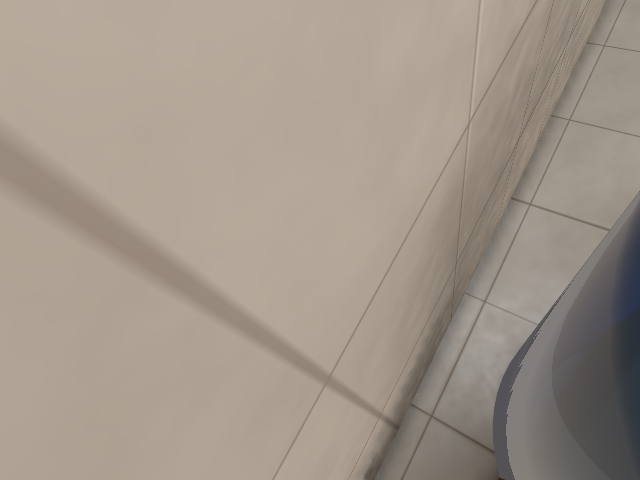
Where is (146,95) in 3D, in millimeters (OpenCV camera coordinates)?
(-45, -37, 111)

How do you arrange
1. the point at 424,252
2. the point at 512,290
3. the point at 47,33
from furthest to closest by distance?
the point at 512,290 → the point at 424,252 → the point at 47,33

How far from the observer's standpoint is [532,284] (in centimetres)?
104.1

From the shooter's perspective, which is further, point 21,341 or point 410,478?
point 410,478

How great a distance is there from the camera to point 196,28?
0.116 m

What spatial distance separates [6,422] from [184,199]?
7.6 cm

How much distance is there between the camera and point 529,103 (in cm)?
74.8

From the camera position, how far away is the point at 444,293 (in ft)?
2.467

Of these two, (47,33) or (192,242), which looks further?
(192,242)

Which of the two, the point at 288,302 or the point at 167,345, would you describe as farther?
the point at 288,302

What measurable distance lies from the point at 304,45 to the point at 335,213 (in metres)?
0.099

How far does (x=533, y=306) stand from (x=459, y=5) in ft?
2.966

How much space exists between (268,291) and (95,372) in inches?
3.47

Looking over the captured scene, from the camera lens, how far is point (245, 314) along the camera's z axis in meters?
0.197

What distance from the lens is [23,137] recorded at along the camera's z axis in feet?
0.297

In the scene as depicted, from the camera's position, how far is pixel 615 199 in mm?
1083

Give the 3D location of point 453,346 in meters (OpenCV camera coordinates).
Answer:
(0.318, 0.254, 1.023)

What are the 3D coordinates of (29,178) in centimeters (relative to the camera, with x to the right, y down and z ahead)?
(-6.4, -1.4, 9.5)

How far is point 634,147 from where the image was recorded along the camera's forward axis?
1.131 meters

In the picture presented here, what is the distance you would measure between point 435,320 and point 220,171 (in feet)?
2.327

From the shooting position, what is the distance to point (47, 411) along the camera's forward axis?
0.403 feet

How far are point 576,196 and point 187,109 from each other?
121.3 centimetres

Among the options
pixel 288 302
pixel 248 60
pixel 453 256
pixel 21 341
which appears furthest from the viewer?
pixel 453 256
